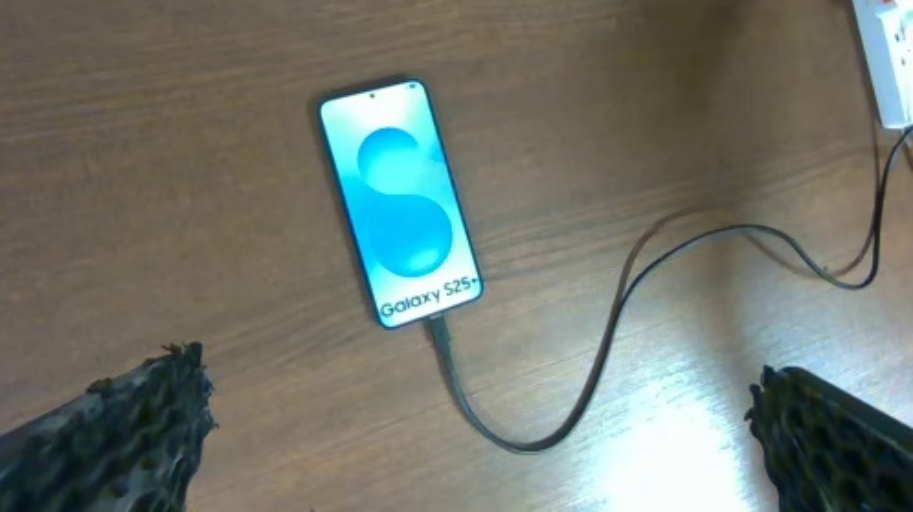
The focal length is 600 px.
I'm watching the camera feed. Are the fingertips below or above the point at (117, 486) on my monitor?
In the image, the fingertips are above the point at (117, 486).
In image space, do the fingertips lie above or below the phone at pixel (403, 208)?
The fingertips appear below the phone at pixel (403, 208) in the picture.
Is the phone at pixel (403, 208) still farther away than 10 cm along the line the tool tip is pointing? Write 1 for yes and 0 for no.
1
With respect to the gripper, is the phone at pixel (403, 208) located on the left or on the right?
Should be left.
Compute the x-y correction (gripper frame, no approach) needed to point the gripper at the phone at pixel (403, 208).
Shift 6.0 cm to the left and 12.0 cm down.
